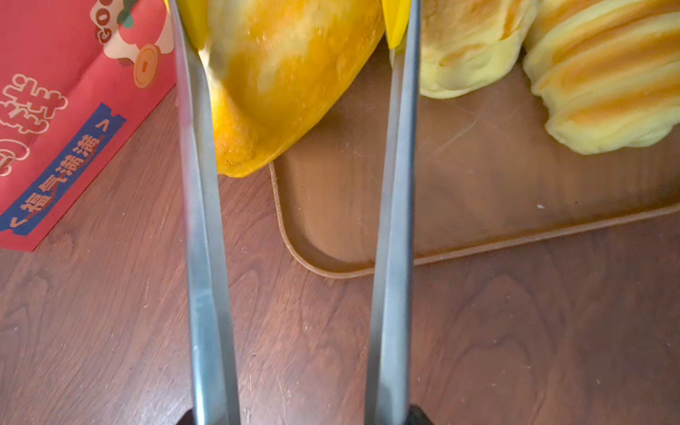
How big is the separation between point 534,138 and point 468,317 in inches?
3.93

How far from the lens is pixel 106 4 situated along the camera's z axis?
17.2 cm

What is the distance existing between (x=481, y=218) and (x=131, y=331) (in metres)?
0.22

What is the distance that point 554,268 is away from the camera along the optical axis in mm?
186

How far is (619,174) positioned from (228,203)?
219 millimetres

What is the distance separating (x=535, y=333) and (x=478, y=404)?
4.5 cm

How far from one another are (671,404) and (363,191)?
0.580ft

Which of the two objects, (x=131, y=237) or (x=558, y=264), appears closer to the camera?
(x=558, y=264)

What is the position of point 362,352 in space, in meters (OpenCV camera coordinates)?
(0.012, 0.073, 0.184)

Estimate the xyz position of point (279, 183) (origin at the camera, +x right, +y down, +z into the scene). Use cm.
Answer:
(-3.8, -1.6, 20.0)

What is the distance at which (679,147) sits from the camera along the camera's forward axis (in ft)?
0.64

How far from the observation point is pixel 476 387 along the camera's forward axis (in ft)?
0.58

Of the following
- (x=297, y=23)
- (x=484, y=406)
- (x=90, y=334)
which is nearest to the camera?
(x=297, y=23)

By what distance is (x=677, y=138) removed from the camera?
0.643ft

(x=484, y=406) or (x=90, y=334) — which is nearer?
(x=484, y=406)

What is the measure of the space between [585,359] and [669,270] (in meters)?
0.06

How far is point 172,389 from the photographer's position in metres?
0.19

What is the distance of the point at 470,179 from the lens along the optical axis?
0.20 meters

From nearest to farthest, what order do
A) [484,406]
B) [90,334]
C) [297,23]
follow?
[297,23]
[484,406]
[90,334]

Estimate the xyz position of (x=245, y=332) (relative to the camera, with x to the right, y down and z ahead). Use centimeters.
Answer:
(-5.8, 6.8, 19.1)

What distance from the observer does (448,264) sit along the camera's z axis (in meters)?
0.19

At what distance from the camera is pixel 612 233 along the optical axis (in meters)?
0.19

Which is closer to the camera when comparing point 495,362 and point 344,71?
point 344,71
